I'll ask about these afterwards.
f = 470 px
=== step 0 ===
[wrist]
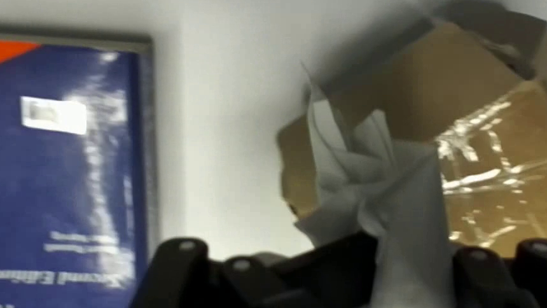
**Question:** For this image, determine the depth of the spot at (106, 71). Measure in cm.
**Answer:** 20.9 centimeters

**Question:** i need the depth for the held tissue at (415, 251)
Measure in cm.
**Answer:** 12.8 centimeters

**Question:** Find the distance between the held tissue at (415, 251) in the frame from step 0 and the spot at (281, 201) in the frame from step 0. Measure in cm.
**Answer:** 15.0 centimeters

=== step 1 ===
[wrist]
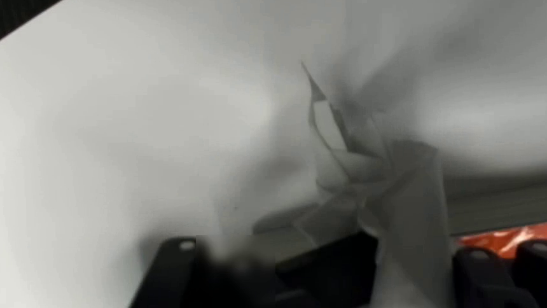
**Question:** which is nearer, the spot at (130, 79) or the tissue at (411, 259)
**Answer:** the tissue at (411, 259)

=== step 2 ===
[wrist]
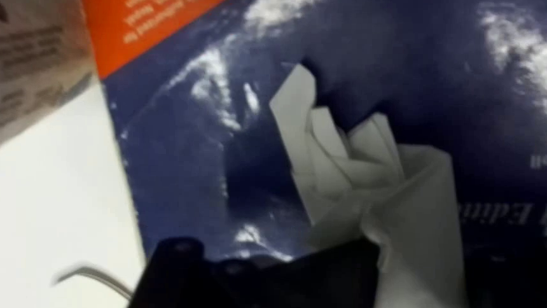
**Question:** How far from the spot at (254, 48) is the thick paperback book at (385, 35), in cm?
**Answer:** 3.8 centimeters

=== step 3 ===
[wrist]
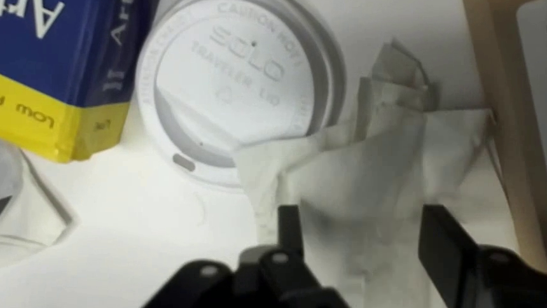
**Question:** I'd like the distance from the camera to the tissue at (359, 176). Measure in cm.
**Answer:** 17.9 centimeters

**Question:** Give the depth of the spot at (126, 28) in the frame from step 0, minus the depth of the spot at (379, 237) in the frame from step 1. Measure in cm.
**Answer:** 11.1 centimeters

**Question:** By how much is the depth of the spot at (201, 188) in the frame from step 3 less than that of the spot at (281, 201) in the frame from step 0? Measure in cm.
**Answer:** 5.6 centimeters

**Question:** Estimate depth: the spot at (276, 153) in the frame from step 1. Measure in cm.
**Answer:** 22.1 centimeters

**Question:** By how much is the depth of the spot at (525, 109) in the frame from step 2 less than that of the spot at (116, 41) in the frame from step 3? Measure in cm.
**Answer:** 5.3 centimeters

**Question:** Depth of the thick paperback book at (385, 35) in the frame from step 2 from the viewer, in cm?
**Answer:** 13.4 centimeters

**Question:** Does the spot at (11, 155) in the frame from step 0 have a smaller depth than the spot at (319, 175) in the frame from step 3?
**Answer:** no

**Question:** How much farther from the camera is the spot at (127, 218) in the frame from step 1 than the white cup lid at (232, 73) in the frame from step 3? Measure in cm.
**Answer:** 5.5 centimeters

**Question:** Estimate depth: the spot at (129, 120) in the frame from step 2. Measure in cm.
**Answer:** 15.7 centimeters

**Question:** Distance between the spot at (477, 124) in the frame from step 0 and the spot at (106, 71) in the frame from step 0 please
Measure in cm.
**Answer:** 16.4 centimeters

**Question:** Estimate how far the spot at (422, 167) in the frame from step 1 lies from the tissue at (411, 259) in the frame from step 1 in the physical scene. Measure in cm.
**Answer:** 2.8 centimeters

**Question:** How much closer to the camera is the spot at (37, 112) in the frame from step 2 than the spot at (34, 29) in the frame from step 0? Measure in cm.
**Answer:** 9.4 centimeters

